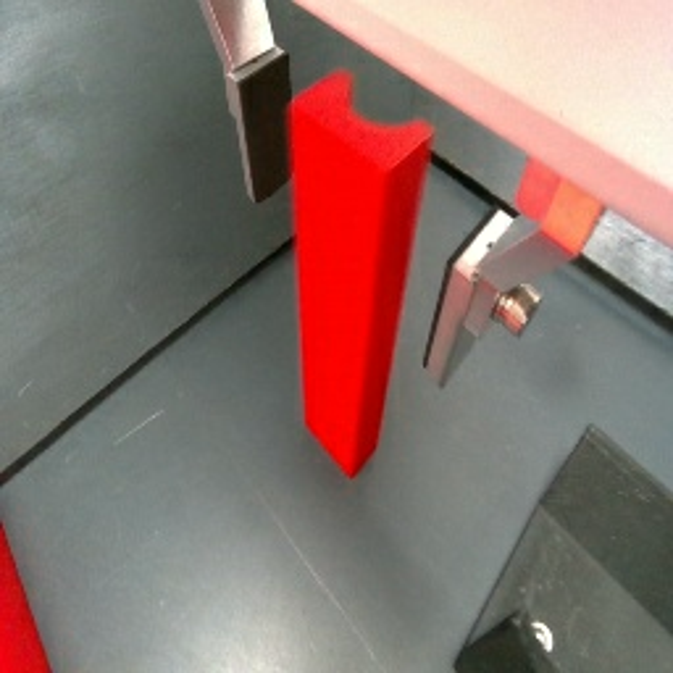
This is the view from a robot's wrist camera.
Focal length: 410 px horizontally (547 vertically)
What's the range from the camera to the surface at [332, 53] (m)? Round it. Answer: 0.32 meters
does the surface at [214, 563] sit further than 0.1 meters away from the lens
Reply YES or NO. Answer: YES
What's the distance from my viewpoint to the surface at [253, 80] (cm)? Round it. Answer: 13 centimeters
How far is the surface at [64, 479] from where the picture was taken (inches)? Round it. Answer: 9 inches
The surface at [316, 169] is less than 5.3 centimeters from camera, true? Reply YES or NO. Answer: NO
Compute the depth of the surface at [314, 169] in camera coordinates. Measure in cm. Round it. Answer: 13 centimeters
